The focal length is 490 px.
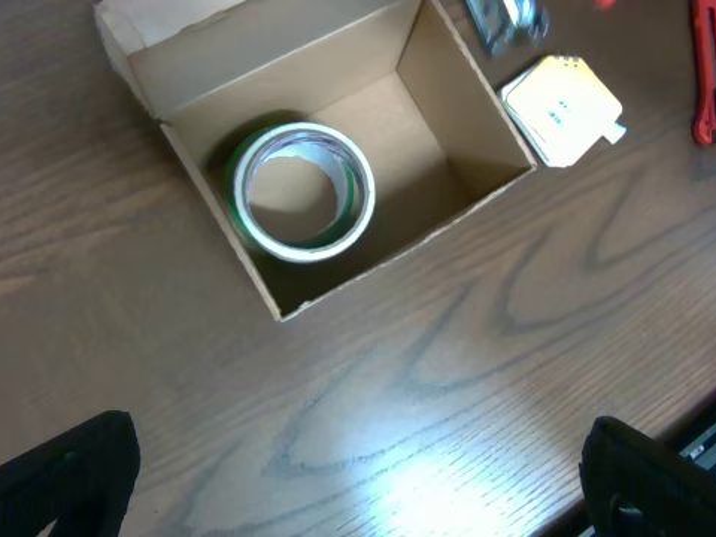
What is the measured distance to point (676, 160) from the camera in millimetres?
438

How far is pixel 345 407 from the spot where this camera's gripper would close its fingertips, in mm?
290

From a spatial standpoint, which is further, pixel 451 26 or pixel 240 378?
pixel 240 378

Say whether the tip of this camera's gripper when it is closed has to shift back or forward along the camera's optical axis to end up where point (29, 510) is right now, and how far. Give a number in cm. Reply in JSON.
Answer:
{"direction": "back", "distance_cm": 2.8}

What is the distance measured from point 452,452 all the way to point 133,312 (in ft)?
0.88

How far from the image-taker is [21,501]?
65 millimetres

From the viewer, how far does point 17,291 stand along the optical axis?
35.2cm

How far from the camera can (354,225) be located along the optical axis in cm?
31.6

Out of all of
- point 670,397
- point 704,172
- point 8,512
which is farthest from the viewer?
point 704,172

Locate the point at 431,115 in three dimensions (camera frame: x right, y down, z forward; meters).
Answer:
(0.060, -0.125, 0.397)

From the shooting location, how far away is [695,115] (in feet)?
1.46

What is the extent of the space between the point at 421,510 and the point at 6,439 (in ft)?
1.01

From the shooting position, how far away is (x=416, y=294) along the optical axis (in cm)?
39.2

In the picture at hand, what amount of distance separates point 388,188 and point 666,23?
1.037ft

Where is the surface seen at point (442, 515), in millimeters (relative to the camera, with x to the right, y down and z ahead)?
(66, 194, 377)

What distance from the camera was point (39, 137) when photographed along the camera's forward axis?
36.5cm

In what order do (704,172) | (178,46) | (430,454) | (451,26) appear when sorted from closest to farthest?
(451,26) < (178,46) < (430,454) < (704,172)

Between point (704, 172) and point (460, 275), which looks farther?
point (704, 172)

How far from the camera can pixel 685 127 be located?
44.3cm

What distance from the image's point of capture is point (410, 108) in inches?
16.05

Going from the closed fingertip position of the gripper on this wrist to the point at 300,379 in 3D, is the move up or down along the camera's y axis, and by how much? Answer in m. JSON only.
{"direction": "down", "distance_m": 0.052}

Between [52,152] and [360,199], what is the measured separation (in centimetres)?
24.0

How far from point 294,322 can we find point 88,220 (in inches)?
6.83

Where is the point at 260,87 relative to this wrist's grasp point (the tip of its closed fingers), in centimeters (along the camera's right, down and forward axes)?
(-6.2, -15.1, 21.7)

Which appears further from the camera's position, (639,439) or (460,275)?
(460,275)

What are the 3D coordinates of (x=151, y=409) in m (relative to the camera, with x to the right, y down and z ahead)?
(-0.153, 0.104, 0.356)

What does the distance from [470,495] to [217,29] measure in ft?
1.34
